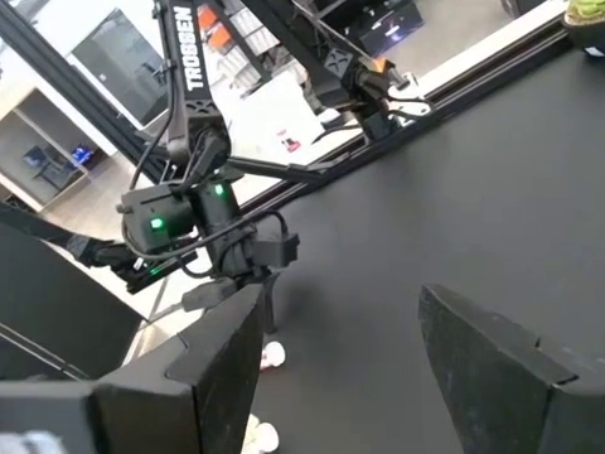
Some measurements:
**The surface at (49,404) nearer to the lens than the surface at (269,124)? Return a boolean.**
true

**Checking: how far is the surface at (130,274) from the surface at (49,404)? In mm, please.**
911

**How far off is the surface at (130,274) from whoever took this picture? In mm, please.**
872

**How far is the surface at (269,124) to the surface at (325,47)? In mm, please.**
1962

**Compute the depth of the surface at (58,303) in camera coordinates. In mm, please.**
2225

**Guess how far the surface at (71,342) is from the lens. In mm, please.**
2186

